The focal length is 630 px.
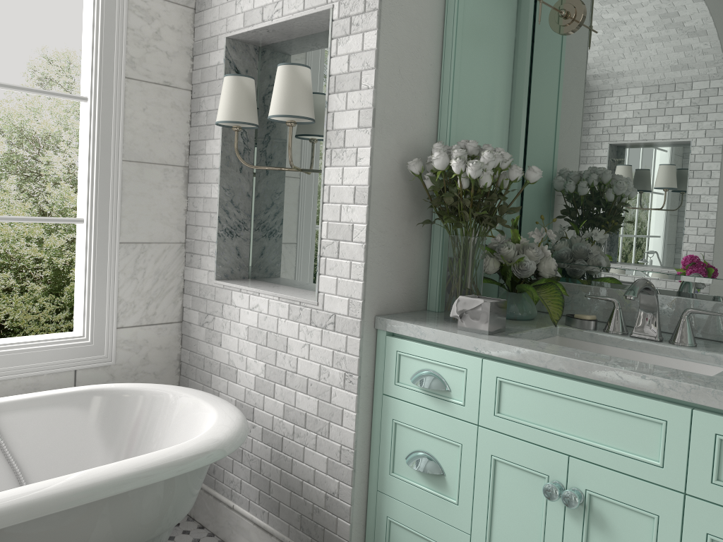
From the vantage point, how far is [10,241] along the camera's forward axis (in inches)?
280

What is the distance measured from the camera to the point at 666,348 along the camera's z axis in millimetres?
2011

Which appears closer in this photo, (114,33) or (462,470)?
(462,470)

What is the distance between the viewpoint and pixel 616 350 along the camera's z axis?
2127 mm

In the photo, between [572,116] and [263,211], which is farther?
[263,211]

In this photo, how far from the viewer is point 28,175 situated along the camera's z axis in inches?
284

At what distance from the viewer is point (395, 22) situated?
2201mm

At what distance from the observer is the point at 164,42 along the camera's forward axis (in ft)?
9.43

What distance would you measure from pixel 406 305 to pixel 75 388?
133 cm

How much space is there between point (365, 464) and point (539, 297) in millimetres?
870

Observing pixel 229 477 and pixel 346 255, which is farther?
pixel 229 477

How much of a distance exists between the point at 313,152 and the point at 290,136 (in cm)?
25

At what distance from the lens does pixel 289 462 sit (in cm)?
247

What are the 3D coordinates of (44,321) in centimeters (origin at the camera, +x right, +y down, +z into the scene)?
(-377, 92, 746)

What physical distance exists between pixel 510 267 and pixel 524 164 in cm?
56

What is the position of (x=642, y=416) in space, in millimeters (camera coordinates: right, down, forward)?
(716, 437, 1596)

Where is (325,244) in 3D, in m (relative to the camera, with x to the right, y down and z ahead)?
(-0.13, 0.00, 2.32)

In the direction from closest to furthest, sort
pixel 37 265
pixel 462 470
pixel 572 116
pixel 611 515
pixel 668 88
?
pixel 611 515, pixel 462 470, pixel 668 88, pixel 572 116, pixel 37 265

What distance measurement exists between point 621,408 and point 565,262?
95cm

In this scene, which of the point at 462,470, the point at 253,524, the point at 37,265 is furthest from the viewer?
the point at 37,265

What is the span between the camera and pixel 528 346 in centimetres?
185

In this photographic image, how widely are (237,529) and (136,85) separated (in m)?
2.01

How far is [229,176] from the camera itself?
9.35 ft
